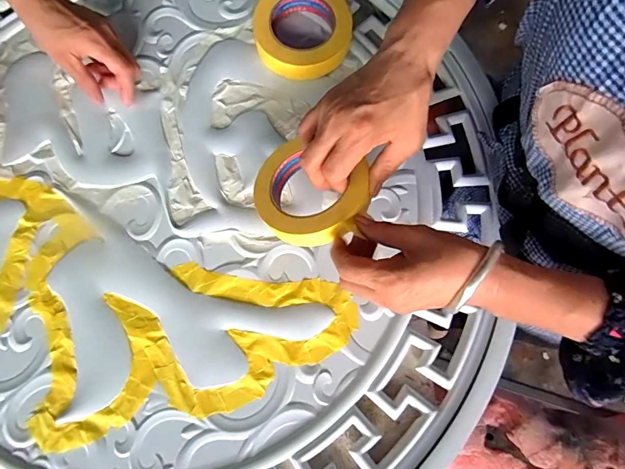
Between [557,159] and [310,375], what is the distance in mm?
289

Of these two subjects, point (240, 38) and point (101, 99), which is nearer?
point (101, 99)

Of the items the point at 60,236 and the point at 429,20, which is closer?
the point at 429,20

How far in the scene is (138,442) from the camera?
37.1 centimetres

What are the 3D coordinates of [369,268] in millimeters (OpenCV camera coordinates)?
(45, 27, 302)

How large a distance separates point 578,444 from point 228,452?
0.447 m

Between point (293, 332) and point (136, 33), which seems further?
point (136, 33)

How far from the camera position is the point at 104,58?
419mm

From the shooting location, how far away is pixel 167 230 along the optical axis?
0.430 meters

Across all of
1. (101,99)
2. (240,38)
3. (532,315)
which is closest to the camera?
(532,315)

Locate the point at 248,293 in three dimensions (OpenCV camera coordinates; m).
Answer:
(-0.069, 0.064, 0.413)

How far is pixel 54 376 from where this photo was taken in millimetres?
385

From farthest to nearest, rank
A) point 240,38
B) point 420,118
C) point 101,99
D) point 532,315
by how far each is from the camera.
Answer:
point 240,38 > point 101,99 > point 420,118 > point 532,315

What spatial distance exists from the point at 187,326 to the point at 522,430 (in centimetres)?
43.5

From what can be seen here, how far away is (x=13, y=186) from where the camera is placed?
0.443 m

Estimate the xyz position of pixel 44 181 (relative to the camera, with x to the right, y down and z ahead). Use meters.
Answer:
(-0.313, -0.061, 0.445)

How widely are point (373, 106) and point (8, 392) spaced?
0.454m

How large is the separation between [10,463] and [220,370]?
224 millimetres

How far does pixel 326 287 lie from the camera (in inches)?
16.44

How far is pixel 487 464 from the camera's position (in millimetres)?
476

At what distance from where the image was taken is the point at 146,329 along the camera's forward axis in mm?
400

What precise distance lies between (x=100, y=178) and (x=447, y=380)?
0.446 m

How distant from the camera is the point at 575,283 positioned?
11.14 inches
